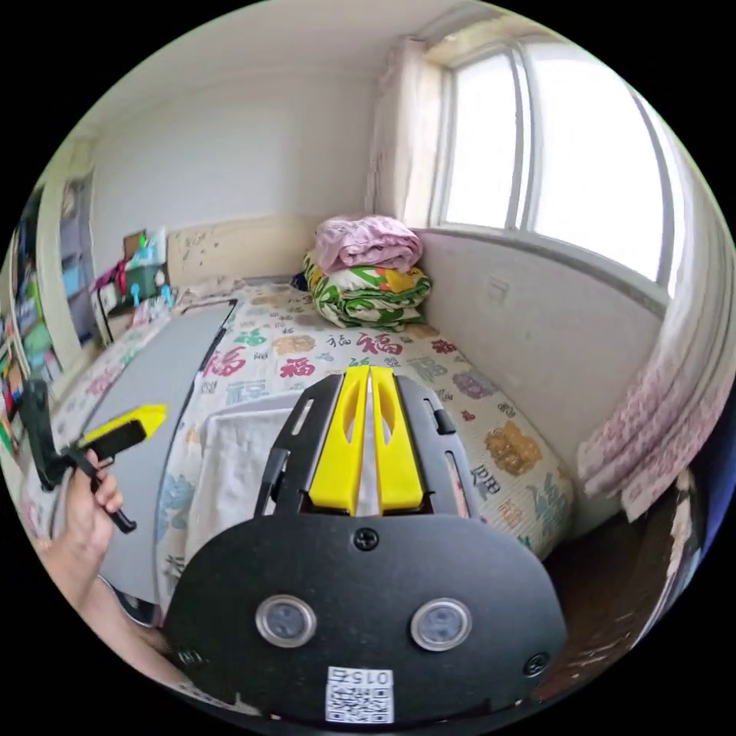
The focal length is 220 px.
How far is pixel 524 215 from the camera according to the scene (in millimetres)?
1011

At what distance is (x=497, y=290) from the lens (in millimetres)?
1080

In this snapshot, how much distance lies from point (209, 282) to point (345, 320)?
86.51 inches

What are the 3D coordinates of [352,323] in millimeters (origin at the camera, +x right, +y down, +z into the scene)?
(-95, -384, 1629)

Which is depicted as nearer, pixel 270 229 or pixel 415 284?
pixel 415 284

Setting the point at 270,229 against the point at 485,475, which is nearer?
the point at 485,475

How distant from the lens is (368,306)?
1.564m

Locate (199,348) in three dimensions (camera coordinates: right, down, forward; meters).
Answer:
(-1.032, -0.154, 1.114)

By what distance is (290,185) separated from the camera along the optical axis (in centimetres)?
211.9

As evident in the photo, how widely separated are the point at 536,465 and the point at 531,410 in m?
0.327

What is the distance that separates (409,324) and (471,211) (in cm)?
126.8

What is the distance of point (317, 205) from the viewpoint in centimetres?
235.4

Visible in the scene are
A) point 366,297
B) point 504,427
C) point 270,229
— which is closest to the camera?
point 504,427

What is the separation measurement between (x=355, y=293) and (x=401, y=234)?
24.54 inches

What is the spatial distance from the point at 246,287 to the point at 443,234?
241.4 centimetres

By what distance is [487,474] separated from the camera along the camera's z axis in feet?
2.289

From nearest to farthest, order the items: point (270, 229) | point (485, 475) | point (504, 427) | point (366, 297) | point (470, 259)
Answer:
point (485, 475)
point (504, 427)
point (470, 259)
point (366, 297)
point (270, 229)

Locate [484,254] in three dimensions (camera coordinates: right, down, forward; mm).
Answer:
(742, -732, 1095)

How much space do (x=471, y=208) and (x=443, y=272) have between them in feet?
2.782

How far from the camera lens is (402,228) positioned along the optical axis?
5.068 feet

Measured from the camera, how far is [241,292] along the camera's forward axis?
229.4 cm

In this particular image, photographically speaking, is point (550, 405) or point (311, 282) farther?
point (311, 282)

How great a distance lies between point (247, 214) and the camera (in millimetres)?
2168
